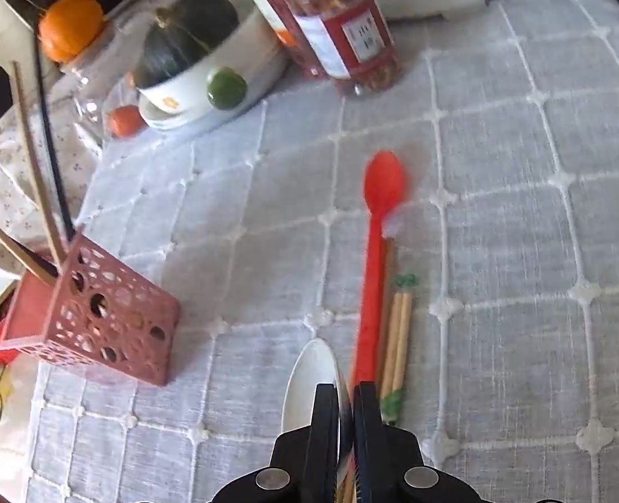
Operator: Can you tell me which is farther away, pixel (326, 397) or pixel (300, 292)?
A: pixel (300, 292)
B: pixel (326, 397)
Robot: A
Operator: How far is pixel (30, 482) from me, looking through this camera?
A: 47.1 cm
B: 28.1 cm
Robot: B
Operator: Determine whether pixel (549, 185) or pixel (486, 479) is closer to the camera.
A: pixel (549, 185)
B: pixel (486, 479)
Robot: B
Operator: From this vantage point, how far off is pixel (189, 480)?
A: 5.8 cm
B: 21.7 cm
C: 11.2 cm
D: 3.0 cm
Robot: B
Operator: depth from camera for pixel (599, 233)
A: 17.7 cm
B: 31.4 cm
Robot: A
